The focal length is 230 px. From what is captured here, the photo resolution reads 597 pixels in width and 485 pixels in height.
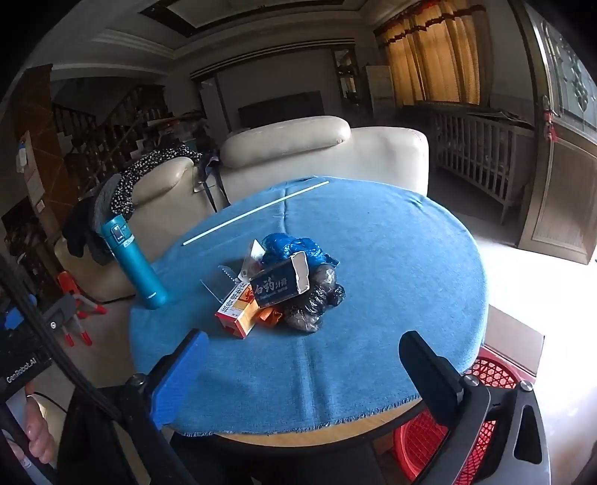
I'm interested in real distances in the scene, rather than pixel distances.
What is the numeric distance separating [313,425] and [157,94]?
5.55 m

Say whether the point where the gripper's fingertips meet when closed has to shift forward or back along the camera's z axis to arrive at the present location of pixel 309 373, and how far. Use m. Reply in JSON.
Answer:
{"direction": "forward", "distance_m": 0.155}

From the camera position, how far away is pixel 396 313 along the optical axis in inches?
13.04

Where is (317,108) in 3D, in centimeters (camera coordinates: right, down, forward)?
(29.3, -310.0, 381.7)

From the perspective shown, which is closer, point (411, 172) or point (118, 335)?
point (411, 172)

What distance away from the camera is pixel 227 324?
34.4cm

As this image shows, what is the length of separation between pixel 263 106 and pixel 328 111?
132.2 cm

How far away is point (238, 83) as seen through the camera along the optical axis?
3.46 meters

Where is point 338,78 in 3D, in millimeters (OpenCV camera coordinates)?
(720, -3750, 3487)

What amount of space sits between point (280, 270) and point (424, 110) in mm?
2985

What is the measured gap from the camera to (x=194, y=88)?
3.37 metres

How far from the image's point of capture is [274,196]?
822mm

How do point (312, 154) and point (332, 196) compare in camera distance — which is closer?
point (332, 196)

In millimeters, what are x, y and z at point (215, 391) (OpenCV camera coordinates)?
(-127, 186, 278)

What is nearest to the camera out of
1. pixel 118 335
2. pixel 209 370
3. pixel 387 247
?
pixel 209 370

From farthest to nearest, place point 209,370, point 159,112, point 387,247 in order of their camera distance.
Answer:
point 159,112
point 387,247
point 209,370

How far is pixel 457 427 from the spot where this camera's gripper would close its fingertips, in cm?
9.8

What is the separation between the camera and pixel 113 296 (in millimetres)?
1432

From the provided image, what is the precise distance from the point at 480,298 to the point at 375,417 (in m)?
0.26

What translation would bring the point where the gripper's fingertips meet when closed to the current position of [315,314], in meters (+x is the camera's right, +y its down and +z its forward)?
(0.019, 0.040, 0.209)

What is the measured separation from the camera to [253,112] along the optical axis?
12.503 feet

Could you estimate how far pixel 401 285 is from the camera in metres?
0.37

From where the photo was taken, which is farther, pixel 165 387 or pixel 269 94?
pixel 269 94

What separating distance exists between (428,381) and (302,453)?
0.22 metres

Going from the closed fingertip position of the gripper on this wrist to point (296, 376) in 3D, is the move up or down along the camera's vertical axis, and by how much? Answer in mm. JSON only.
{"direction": "down", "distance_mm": 117}

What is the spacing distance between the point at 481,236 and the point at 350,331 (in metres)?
1.63

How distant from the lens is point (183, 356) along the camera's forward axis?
0.272 feet
